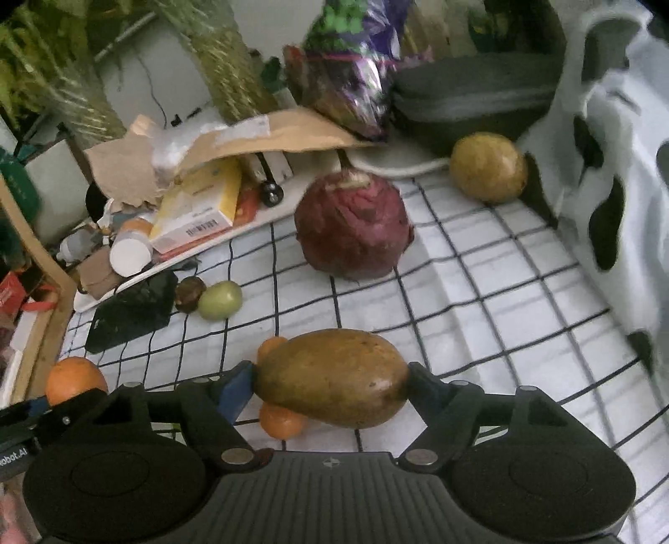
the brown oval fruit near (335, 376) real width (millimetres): 41
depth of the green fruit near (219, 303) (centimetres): 23
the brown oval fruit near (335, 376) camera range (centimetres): 12
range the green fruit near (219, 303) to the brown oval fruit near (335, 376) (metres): 0.14
